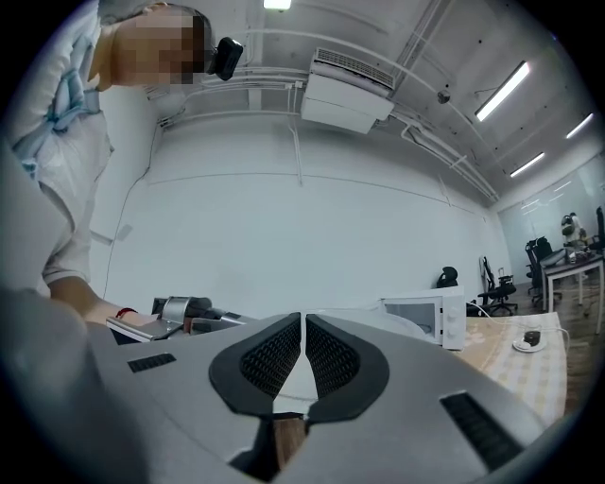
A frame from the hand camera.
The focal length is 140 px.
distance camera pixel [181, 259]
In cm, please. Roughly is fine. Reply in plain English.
From the look of it, pixel [181, 259] is 92 cm from the camera.
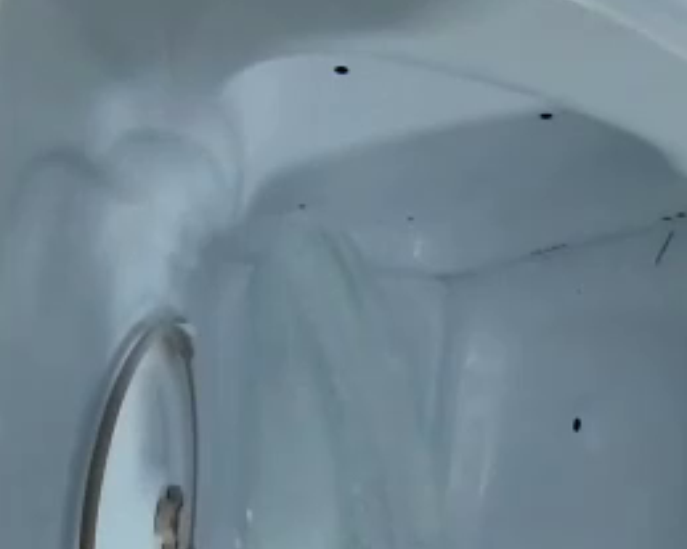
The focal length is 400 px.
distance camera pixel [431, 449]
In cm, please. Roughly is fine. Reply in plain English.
From the look of it, pixel [431, 449] is 30 cm from the camera.
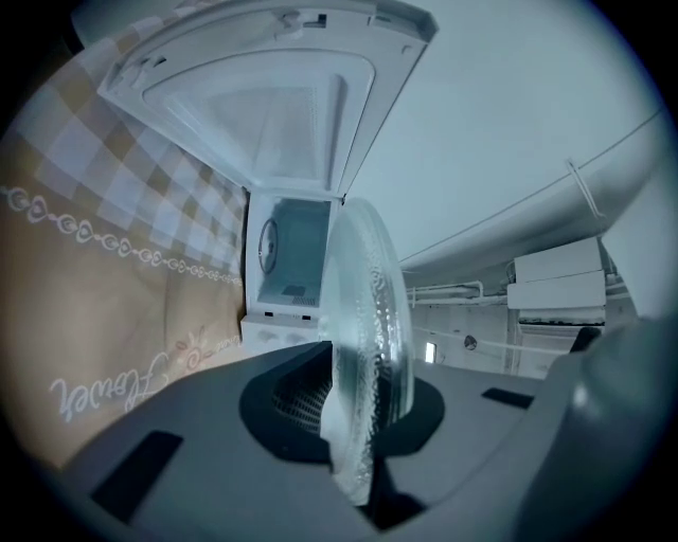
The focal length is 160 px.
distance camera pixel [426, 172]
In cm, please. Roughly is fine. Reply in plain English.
From the look of it, pixel [426, 172] is 63 cm from the camera.
